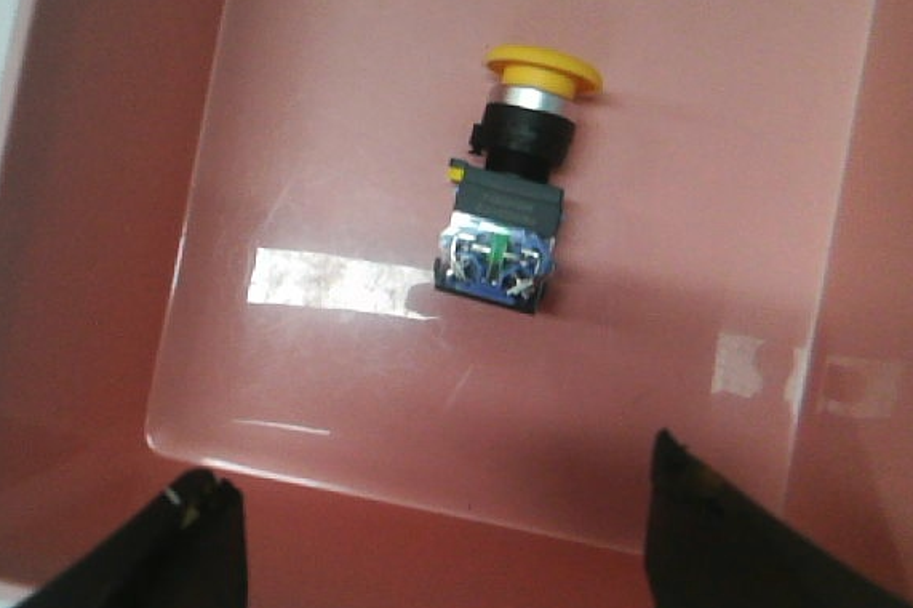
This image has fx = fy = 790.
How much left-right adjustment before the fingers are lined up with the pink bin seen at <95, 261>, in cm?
left: 10.0
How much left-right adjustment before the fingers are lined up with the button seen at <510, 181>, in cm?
right: 2.2
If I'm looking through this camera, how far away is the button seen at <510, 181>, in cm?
24.3
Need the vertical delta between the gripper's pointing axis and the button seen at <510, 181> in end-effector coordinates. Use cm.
up: 2.2
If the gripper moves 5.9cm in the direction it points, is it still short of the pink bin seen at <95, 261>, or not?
Yes
